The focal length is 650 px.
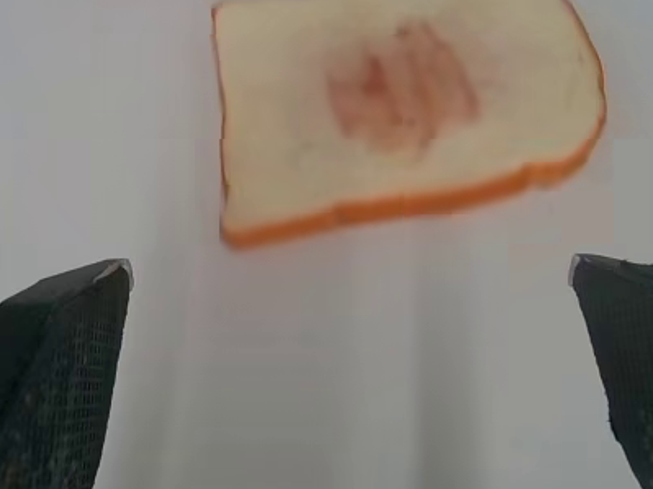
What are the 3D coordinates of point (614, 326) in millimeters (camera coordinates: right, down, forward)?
(40, 11, 92)

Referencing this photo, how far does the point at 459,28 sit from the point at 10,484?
21.9cm

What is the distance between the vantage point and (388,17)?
243 mm

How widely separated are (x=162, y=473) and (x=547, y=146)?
15.5 centimetres

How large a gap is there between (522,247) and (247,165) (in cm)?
9.3

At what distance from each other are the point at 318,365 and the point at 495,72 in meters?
0.120

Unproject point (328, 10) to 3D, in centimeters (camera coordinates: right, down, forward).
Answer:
(0.1, -9.1, 24.7)

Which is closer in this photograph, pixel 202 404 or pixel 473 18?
pixel 202 404

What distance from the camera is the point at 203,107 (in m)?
0.238

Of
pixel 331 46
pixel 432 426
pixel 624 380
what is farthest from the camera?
pixel 331 46

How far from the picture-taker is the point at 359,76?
230 millimetres

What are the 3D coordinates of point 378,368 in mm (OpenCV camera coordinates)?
(15, 36, 189)

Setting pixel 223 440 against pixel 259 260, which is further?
pixel 259 260

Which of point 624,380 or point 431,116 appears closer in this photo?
point 624,380

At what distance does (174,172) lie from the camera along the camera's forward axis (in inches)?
8.87

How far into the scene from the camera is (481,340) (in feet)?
0.627

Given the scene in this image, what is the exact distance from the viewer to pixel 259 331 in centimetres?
19.7

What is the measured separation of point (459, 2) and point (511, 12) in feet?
0.065

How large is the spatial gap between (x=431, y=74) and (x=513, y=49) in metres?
0.031

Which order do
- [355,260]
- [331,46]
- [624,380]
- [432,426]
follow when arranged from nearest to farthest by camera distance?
[624,380] → [432,426] → [355,260] → [331,46]

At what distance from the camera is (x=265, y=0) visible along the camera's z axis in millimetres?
254

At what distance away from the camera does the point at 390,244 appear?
8.18 inches

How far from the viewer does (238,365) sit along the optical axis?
192mm
